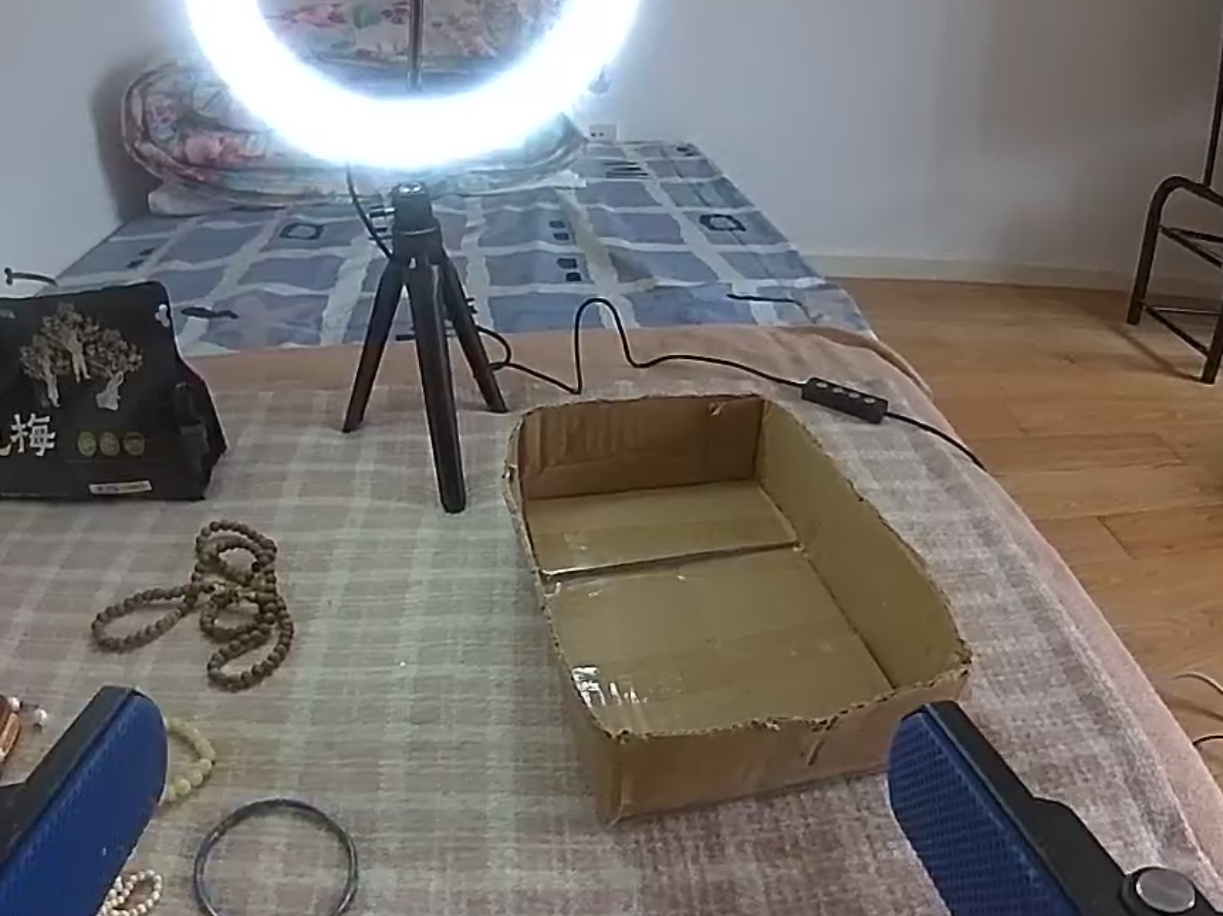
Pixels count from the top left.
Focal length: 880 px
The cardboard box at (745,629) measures 182 millimeters across.
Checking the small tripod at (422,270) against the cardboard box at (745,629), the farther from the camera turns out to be the small tripod.
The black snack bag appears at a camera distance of 535 millimeters.
